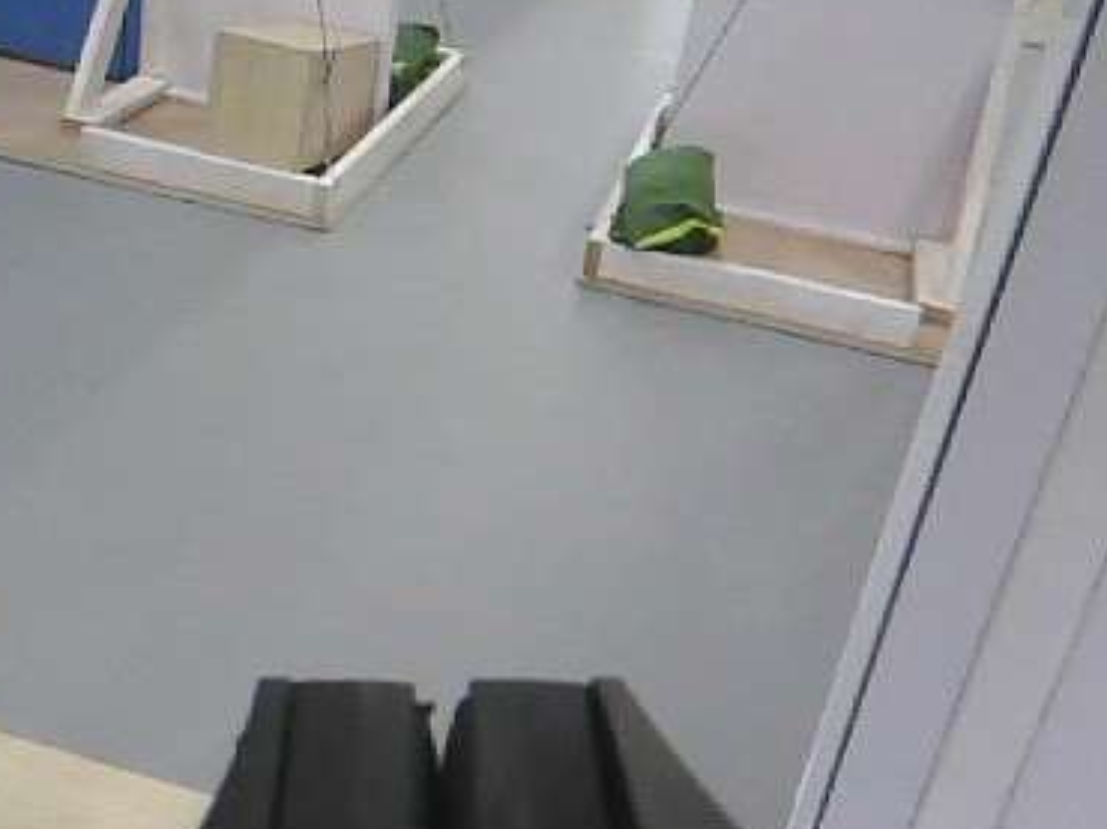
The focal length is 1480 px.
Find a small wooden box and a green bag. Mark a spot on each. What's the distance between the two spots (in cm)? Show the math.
Small wooden box: at (282, 106), depth ≈ 297.1 cm
Green bag: at (668, 216), depth ≈ 282.2 cm
Offset in the image plane ≈ 78.8 cm
Depth offset = 297.1 - 282.2 = 14.9 cm
Distance = √(offset in the image plane² + depth offset²) = √(78.8² + 14.9²) = 80.2 cm
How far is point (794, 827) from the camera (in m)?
0.604
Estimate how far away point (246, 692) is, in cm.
170.7
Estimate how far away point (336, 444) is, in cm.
219.8
